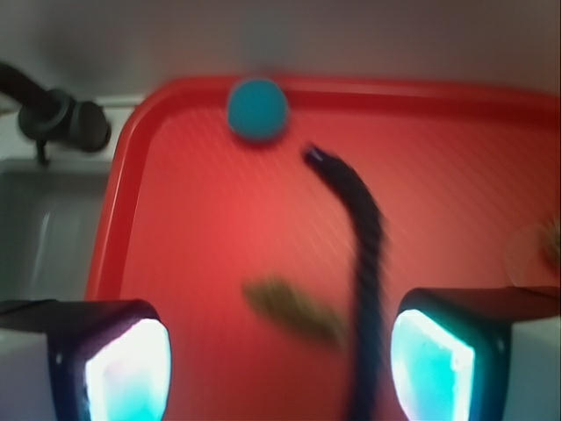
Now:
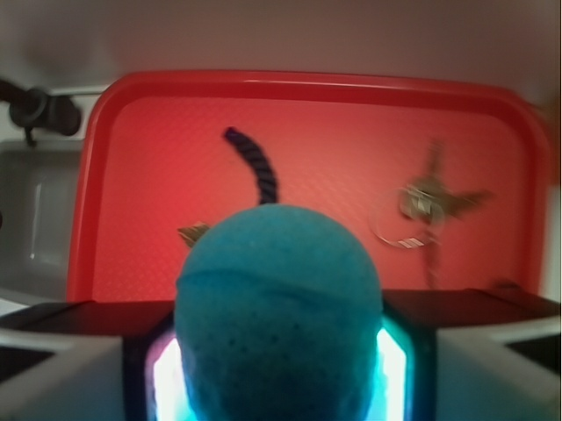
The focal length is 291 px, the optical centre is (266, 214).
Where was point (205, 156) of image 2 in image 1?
[278, 185]
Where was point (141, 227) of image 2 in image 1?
[183, 280]
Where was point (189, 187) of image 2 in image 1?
[253, 226]
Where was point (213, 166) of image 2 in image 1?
[288, 199]
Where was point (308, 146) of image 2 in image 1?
[421, 176]
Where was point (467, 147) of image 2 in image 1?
out of view
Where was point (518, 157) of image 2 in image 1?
out of view
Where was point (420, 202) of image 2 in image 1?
out of view
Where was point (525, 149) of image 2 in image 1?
out of view
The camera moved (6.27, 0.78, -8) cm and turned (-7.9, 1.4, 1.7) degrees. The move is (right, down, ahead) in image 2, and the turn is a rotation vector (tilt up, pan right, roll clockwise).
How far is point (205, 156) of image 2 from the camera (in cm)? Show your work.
In image 1: (278, 185)
Lens distortion: small
Corrected for the turn = (278, 185) rotated by (7.9, -1.4, -1.7) degrees = (270, 143)
Disparity in x = 270 − 205 = 65 px
Pixels from centre = 270 − 266 = 4 px
Depth = (focal length × move right − pixels from centre × move ahead) ÷ disparity = (291 × 6.27 − 4 × (-8)) ÷ 65 = (1824.57 − (-32)) ÷ 65 = 1856.57 ÷ 65 = 28.6 cm
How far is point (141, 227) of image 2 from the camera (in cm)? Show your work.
In image 1: (183, 280)
Lens distortion: small
Corrected for the turn = (183, 280) rotated by (7.9, -1.4, -1.7) degrees = (179, 242)
Disparity in x = 179 − 141 = 38 px
Pixels from centre = 179 − 266 = -87 px
Depth = (focal length × move right − pixels from centre × move ahead) ÷ disparity = (291 × 6.27 − (-87) × (-8)) ÷ 38 = (1824.57 − 696) ÷ 38 = 1128.57 ÷ 38 = 29.7 cm
